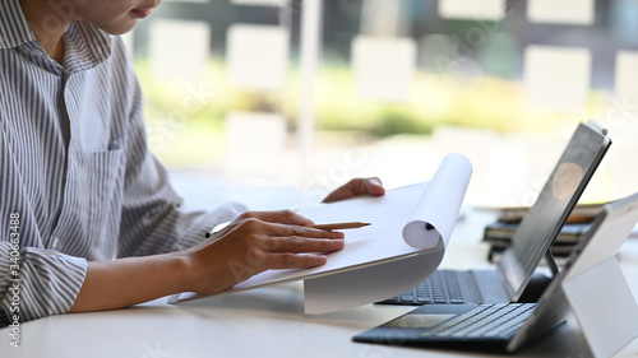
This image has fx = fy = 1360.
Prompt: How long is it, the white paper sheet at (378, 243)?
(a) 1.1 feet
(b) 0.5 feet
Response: (a)

